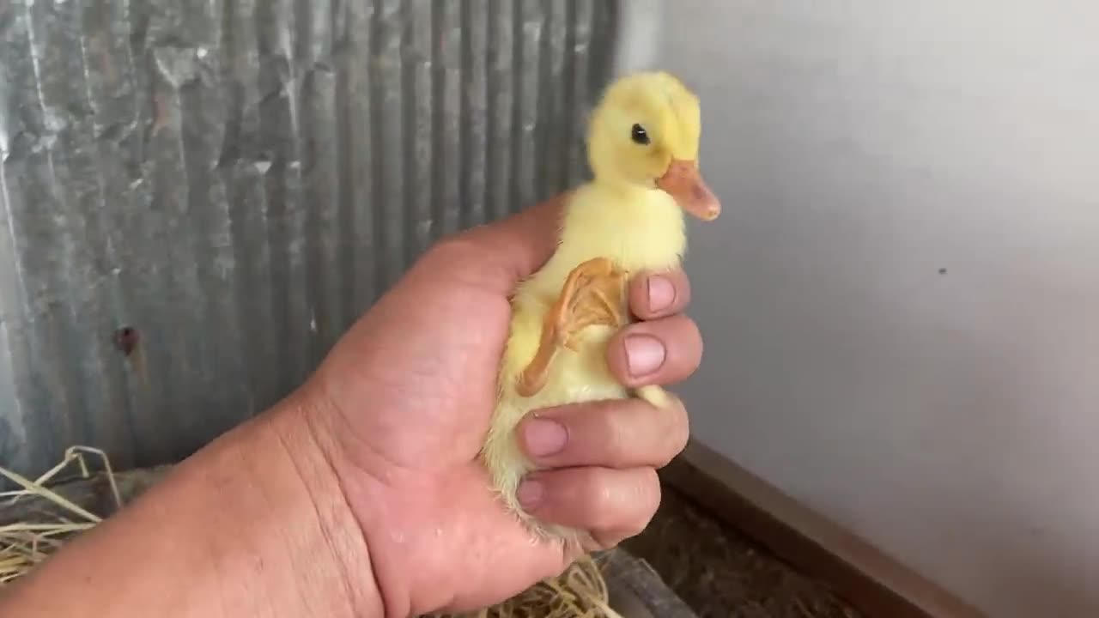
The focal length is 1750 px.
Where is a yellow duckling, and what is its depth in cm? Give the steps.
Location: (599, 266)
Edges: (503, 500), (675, 78)
Span in pixels = sqrt((675 - 503)^2 + (500 - 78)^2) = 456 px
Physical span: about 11.5 cm
Distance from the camera = focal length * physical span / span in pixels = 1750 * 11.5 / 456 = 44.1 cm
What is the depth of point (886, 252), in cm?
59.6
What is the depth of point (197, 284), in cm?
59.3
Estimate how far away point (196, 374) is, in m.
0.608
